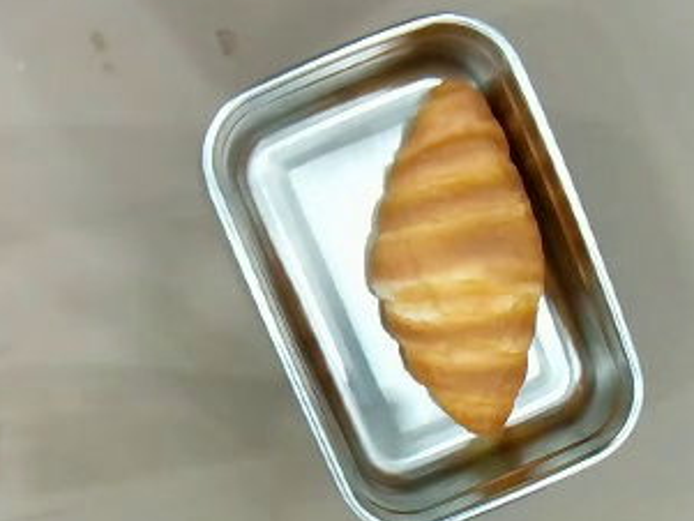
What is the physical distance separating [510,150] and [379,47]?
0.233 ft

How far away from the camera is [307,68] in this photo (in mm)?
313

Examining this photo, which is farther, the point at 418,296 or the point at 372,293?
the point at 372,293

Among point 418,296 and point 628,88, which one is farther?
point 628,88

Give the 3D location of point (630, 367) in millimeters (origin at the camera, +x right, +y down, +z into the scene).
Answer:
(112, 40, 315)

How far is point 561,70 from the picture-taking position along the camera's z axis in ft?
1.200

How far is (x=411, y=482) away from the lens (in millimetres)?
358

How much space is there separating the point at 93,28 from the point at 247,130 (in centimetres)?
9.3

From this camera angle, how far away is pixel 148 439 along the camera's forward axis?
14.38 inches

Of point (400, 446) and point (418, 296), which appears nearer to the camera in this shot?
point (418, 296)

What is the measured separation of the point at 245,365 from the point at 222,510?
0.225ft

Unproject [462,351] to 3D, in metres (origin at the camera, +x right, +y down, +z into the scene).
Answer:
(0.046, 0.036, 0.332)

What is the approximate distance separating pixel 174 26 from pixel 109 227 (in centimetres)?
9.5

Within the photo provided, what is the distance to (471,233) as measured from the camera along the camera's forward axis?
1.058 ft

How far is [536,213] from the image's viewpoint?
0.348m

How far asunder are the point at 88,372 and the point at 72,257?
53 millimetres

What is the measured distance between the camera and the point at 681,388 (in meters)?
0.370

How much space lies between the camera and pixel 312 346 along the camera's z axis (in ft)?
1.196

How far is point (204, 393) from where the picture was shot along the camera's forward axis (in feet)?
1.199

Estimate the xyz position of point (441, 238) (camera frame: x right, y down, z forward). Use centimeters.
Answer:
(3.7, -0.9, 32.4)

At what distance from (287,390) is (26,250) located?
5.34 inches
